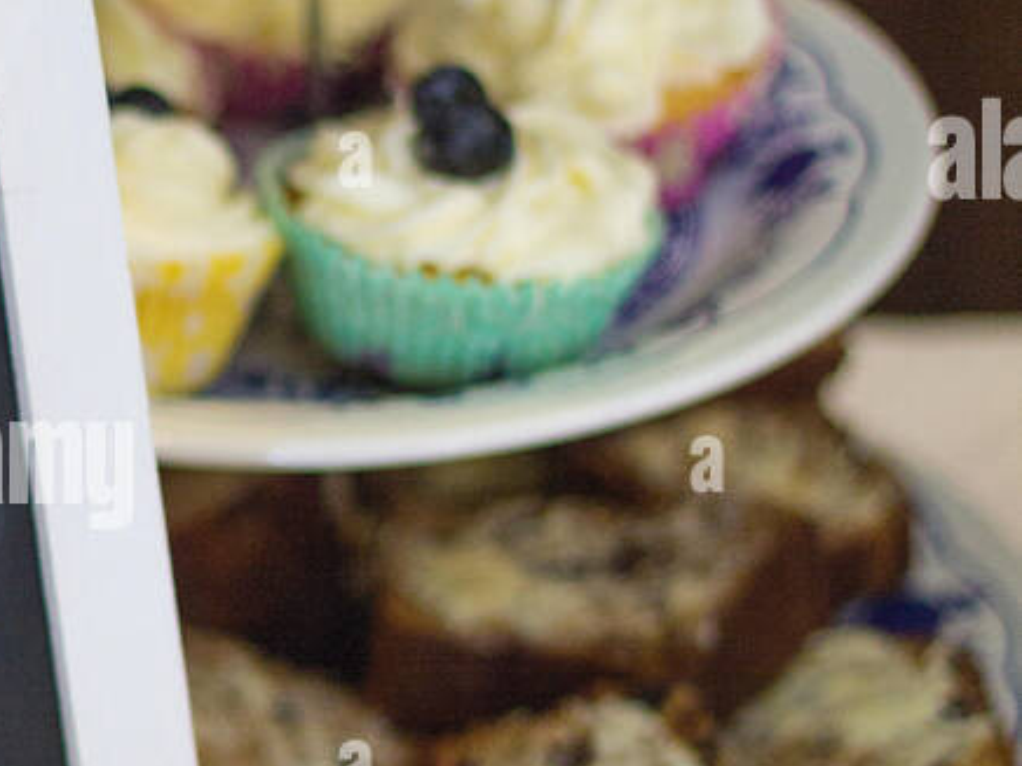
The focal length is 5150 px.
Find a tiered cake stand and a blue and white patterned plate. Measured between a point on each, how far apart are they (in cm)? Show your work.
Tiered cake stand: at (720, 244), depth ≈ 92.8 cm
Blue and white patterned plate: at (678, 317), depth ≈ 90.0 cm
Offset across the image ≈ 1.8 cm
Depth offset = 92.8 - 90.0 = 2.8 cm
Straight-line distance = √(offset across the image² + depth offset²) = √(1.8² + 2.8²) = 3.3 cm
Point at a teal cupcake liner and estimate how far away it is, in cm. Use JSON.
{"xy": [437, 303], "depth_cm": 87.5}
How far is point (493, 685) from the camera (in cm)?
90.2
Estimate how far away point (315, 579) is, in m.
0.938
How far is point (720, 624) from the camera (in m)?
0.911
